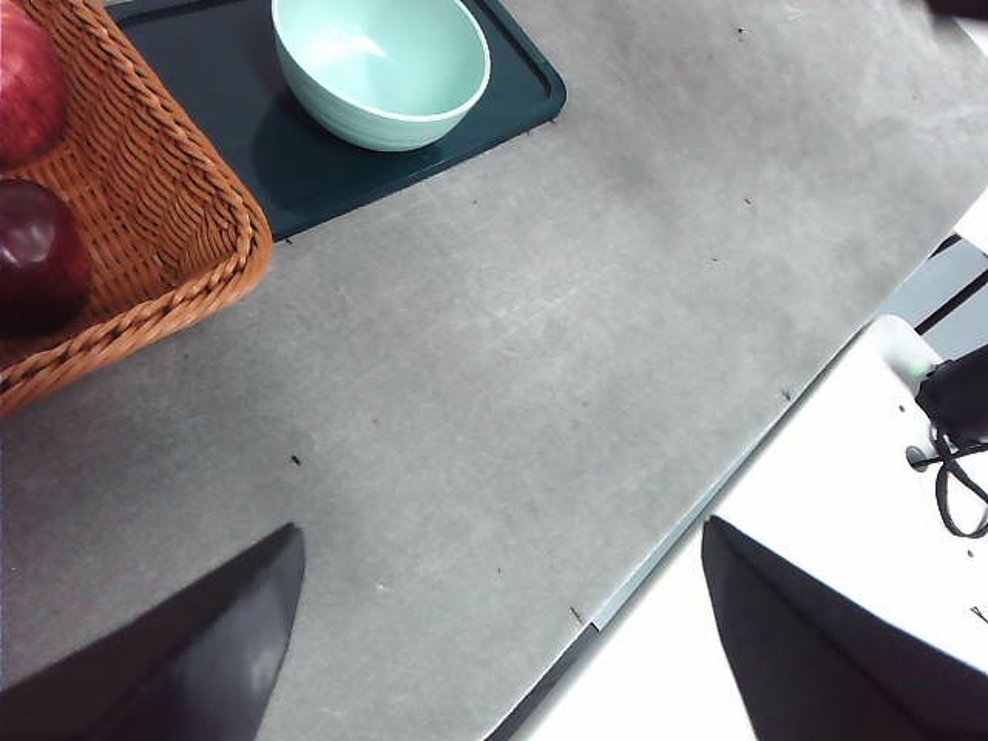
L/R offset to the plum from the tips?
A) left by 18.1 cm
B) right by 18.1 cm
A)
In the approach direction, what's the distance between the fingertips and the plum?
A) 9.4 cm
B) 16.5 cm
B)
